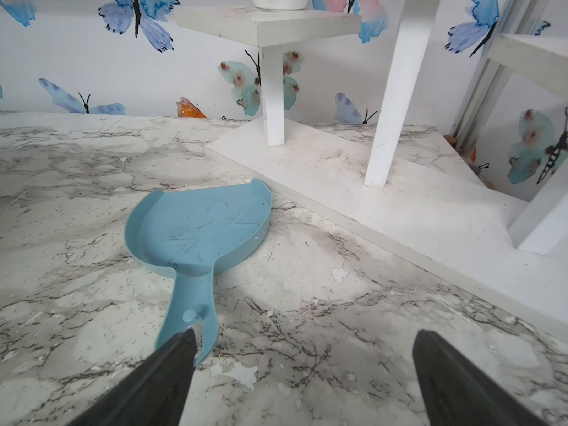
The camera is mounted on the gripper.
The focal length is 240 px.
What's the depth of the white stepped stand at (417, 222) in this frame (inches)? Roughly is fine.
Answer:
I'd estimate 10 in.
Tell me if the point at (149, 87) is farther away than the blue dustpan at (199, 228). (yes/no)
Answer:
Yes
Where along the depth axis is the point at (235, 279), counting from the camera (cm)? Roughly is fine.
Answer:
Maybe 22 cm.
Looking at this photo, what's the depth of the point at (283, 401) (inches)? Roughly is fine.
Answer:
Roughly 6 in.
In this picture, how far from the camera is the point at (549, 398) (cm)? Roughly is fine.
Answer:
Roughly 15 cm.
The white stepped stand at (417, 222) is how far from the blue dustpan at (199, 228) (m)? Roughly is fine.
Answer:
approx 0.23 m
